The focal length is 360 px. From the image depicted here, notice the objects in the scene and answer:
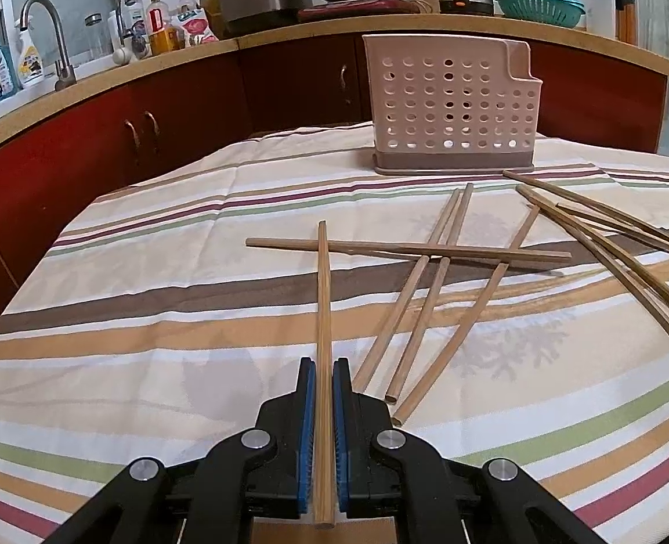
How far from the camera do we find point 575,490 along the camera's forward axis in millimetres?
107

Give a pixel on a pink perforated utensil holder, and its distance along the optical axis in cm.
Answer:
(449, 104), 30.8 cm

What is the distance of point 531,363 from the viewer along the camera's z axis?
16.5 centimetres

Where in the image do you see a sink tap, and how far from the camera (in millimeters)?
(61,51), 698 millimeters

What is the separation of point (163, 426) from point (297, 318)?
0.326 ft

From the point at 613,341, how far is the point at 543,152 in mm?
313

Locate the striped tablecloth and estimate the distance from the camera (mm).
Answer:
(122, 313), 229 mm

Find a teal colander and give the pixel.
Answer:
(539, 6)

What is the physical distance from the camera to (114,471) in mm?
134

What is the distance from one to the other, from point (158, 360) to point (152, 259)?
0.396 ft

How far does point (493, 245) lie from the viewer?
247 mm

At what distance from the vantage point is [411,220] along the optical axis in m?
0.282

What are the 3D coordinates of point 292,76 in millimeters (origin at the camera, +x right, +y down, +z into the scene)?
(-109, -518, 843)

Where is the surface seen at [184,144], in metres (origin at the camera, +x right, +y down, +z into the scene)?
(-0.364, -0.314, 0.781)

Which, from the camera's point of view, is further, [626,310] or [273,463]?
[626,310]

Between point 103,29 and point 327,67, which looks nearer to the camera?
point 327,67

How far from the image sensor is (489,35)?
0.569 metres

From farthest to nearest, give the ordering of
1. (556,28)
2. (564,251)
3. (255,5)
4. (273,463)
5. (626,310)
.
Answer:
(255,5), (556,28), (564,251), (626,310), (273,463)

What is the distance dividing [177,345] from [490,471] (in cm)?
19.1

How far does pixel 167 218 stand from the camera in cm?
33.9

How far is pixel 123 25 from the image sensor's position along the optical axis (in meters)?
0.890
